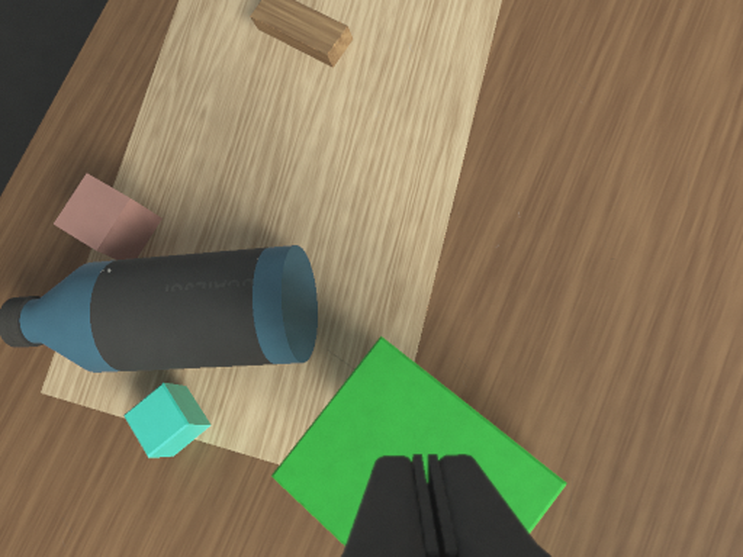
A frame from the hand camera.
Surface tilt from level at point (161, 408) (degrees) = 0 deg
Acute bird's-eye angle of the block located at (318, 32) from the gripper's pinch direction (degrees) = 35 deg
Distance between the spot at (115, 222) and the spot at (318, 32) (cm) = 17.3 cm
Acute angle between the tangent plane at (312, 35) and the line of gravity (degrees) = 90 deg
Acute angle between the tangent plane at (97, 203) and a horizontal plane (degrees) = 0 deg
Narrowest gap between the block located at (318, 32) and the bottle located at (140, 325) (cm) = 13.2 cm
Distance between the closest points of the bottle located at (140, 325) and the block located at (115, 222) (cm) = 0.7 cm
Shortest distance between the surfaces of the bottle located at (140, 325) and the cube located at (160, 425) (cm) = 0.7 cm
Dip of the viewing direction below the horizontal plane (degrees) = 72 deg
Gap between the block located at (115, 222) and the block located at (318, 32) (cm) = 14.2 cm
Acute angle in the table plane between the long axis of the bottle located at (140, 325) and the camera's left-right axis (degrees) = 1 deg
